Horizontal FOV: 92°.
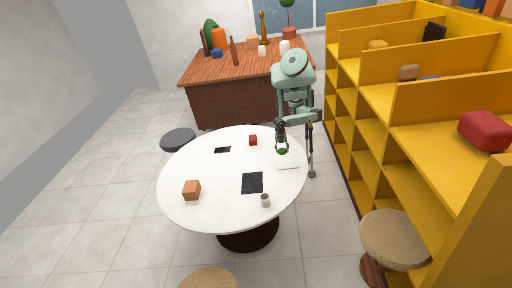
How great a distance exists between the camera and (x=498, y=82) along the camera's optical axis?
1365 mm

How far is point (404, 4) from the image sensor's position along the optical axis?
274.0 cm

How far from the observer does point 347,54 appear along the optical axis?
2510 millimetres

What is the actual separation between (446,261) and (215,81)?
9.988 feet

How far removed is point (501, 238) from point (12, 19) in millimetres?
6520

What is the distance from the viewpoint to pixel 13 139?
13.190ft

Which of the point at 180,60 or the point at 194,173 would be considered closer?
the point at 194,173

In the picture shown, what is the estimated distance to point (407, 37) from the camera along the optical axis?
240.8cm

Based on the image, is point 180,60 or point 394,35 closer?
point 394,35

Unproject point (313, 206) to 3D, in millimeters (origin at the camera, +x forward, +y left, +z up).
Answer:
(2578, -594, -645)

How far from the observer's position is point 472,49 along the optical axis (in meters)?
1.841

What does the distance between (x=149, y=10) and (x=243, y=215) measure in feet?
15.335

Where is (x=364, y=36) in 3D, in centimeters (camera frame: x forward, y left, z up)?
(240.6, -104.6, 103.6)

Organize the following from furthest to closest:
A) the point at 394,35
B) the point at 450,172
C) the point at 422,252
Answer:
the point at 394,35 > the point at 422,252 > the point at 450,172

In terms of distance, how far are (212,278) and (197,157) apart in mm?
987

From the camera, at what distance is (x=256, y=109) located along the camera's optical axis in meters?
3.759

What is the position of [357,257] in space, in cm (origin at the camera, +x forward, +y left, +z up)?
(210.2, -85.4, -95.5)

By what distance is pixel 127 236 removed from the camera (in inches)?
103.08

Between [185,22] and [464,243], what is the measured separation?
5172 mm

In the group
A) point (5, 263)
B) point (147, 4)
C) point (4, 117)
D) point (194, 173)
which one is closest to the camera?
point (194, 173)

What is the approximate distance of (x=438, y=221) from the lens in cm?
135.2

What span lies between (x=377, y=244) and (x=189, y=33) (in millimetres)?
4831

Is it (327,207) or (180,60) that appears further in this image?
(180,60)
